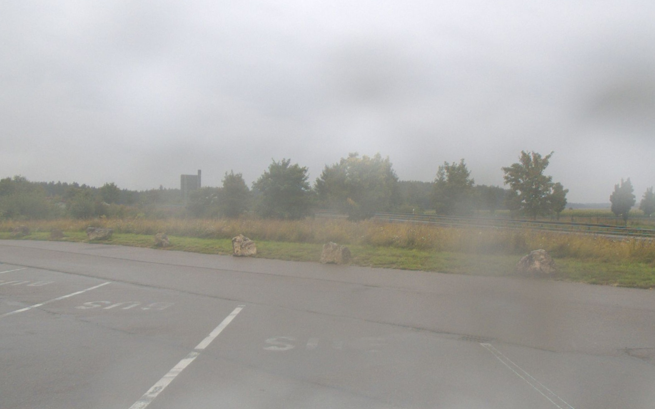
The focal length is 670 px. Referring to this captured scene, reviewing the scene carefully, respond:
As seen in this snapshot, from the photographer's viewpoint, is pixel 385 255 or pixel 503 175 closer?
pixel 385 255

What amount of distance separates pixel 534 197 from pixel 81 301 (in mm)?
58735

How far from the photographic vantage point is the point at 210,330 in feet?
30.7

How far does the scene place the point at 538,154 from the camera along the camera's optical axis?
6677 cm

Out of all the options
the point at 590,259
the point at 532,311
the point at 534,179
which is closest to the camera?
the point at 532,311

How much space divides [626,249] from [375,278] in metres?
7.53

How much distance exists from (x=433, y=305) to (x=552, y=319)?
2.25 meters

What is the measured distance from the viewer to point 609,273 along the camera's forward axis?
1512 cm

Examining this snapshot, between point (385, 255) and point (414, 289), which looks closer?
point (414, 289)

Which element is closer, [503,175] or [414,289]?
[414,289]

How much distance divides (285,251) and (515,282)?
31.8 ft

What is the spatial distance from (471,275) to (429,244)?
5.12 m

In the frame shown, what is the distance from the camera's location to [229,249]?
80.8 feet

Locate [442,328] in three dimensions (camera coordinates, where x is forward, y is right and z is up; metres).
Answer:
(9.58, 1.64, -1.70)

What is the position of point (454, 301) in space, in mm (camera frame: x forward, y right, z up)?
(12183, 2306, -1682)

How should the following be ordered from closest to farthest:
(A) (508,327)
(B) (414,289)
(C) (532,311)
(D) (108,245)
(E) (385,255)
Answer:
(A) (508,327), (C) (532,311), (B) (414,289), (E) (385,255), (D) (108,245)

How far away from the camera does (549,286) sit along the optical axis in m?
14.1

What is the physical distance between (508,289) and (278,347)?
673cm

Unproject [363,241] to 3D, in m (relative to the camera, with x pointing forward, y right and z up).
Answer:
(22.87, 1.23, -1.20)

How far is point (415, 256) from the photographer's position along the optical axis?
63.4 feet

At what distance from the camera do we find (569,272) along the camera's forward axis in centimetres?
1549

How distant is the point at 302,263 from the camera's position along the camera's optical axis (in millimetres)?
19799

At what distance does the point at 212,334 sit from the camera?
8.97 m
